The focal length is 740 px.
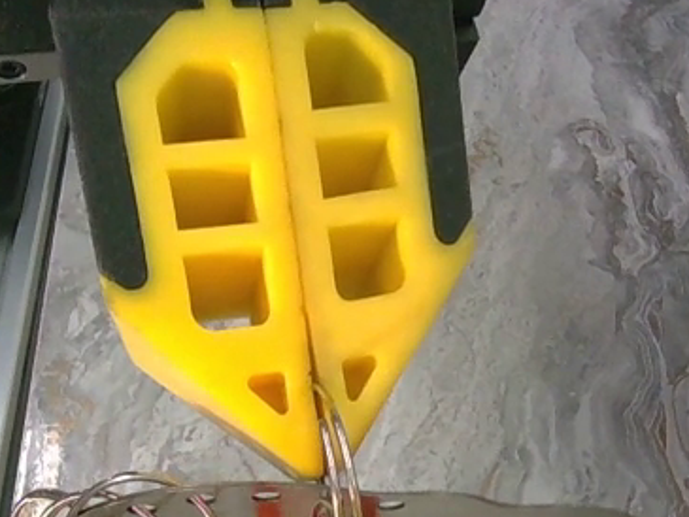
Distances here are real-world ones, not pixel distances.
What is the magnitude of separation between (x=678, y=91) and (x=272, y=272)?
0.40 meters

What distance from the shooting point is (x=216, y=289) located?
0.10 meters

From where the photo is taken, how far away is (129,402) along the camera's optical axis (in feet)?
0.97

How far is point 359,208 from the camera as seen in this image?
0.10 metres

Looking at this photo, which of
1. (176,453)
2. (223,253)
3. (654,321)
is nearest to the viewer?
(223,253)

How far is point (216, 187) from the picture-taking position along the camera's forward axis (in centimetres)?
9.8

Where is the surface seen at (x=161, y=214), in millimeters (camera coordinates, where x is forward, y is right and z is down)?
(94, -23, -5)

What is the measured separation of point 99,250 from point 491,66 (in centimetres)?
37.5

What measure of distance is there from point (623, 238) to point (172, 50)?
31.2 cm

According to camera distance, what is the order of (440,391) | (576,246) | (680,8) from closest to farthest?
(440,391), (576,246), (680,8)

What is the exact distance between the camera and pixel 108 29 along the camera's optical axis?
0.09 meters

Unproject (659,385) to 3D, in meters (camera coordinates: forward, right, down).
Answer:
(0.316, 0.137, 0.056)

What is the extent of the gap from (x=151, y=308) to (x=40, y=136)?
322 millimetres

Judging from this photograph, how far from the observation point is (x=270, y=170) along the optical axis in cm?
9.7

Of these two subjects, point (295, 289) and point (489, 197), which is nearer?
point (295, 289)

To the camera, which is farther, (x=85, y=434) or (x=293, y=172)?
(x=85, y=434)

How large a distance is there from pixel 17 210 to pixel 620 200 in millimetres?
295

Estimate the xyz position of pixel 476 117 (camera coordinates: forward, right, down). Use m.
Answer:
(0.407, 0.072, -0.076)

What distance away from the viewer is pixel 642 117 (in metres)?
0.42

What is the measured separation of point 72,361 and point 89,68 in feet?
0.77

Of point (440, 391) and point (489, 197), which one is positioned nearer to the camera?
point (440, 391)

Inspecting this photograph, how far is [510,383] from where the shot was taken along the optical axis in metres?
0.31

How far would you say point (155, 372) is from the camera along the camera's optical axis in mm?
100
